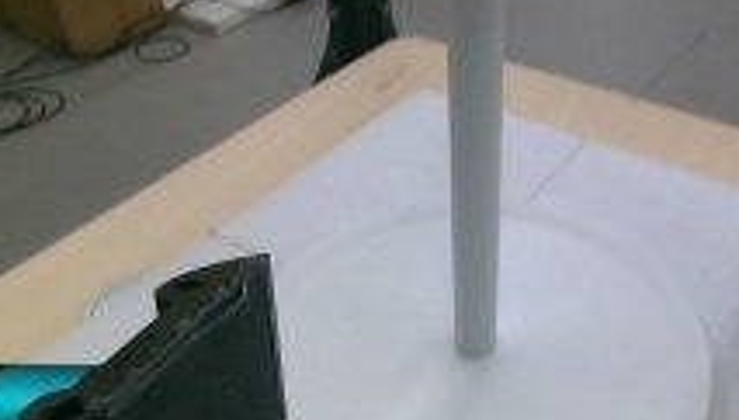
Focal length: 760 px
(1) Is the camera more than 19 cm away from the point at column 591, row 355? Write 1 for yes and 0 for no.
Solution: 1
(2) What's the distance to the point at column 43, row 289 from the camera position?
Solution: 42.3 cm
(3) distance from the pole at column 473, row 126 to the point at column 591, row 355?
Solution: 12.6 cm
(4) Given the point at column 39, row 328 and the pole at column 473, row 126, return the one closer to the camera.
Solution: the pole at column 473, row 126
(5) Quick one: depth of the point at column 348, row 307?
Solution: 35.7 cm
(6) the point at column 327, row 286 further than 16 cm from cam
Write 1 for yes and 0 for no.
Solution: 1
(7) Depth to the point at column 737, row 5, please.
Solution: 215.9 cm
